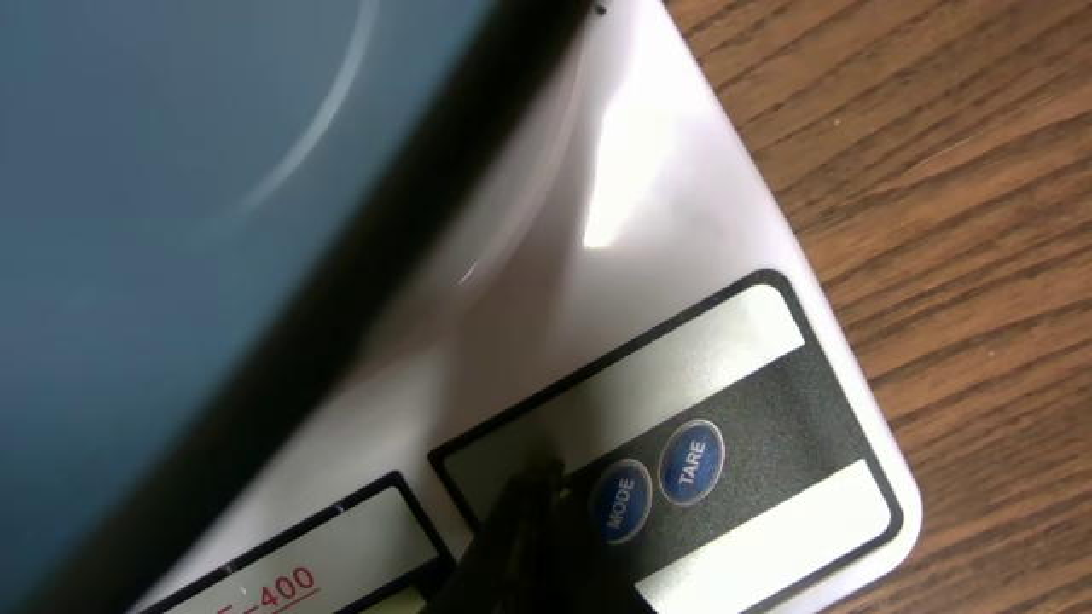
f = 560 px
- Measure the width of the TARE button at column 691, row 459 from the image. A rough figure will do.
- 1 cm
